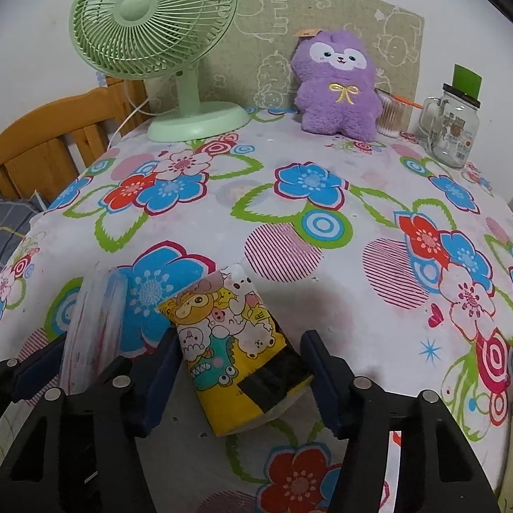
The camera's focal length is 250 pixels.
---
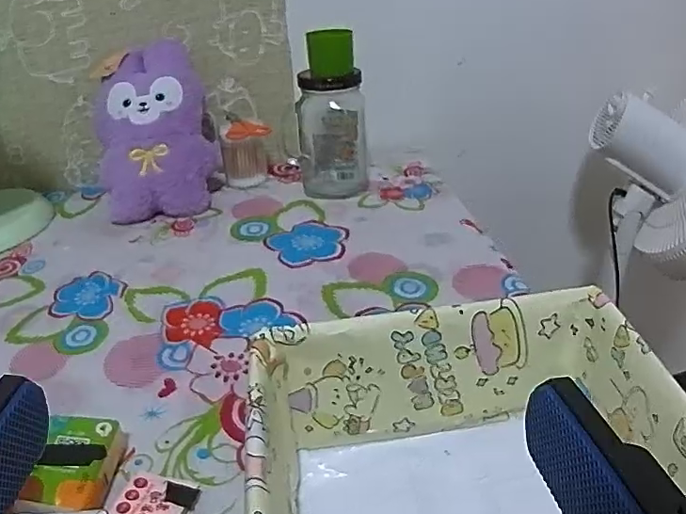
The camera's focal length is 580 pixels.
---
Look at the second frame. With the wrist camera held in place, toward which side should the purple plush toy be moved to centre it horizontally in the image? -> right
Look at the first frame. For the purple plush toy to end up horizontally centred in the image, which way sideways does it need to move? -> left
